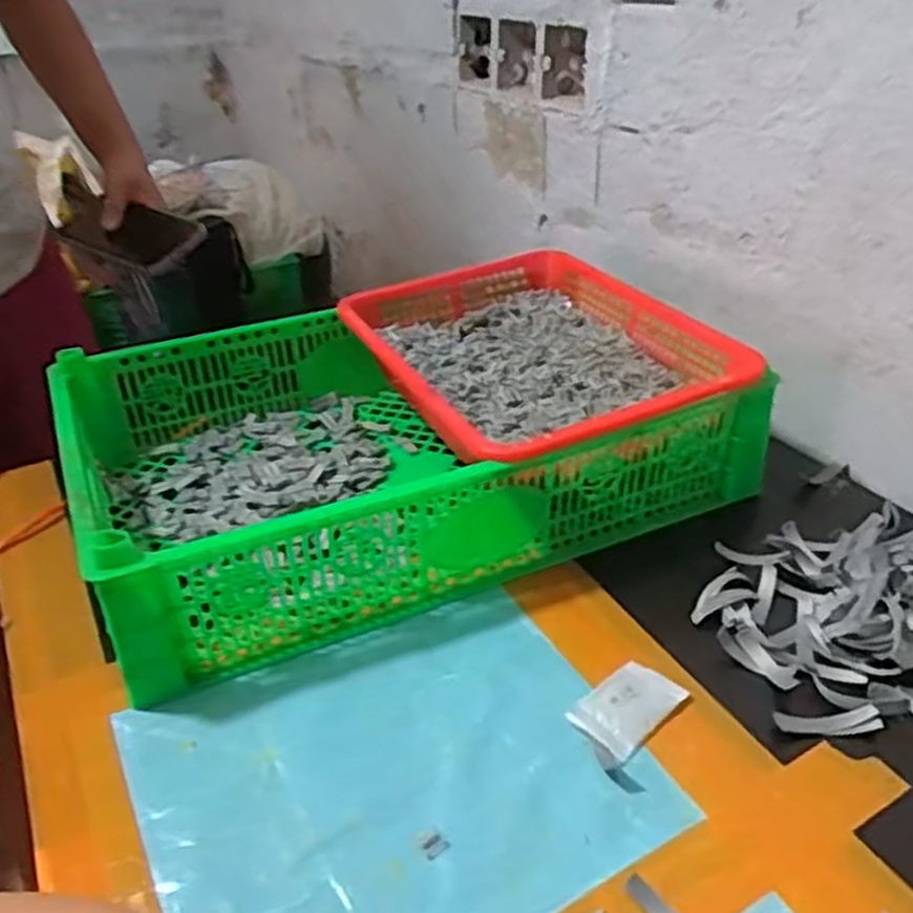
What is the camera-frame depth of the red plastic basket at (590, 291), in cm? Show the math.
Edges: (338, 306), (765, 370)
Actual size across the line of sight ≈ 34.5 cm
Size in the image = √((765 − 338)² + (370 − 306)²) = 432 px
Focal length ≈ 840 px
Depth = focal length × actual size ÷ size in the image = 840 × 34.5 ÷ 432 = 67.1 cm
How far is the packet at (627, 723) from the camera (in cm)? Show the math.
Edges: (603, 768), (683, 688)
Actual size across the line of sight ≈ 6.3 cm
Size in the image = √((683 − 603)² + (768 − 688)²) = 113 px
Depth = focal length × actual size ÷ size in the image = 840 × 6.3 ÷ 113 = 46.8 cm
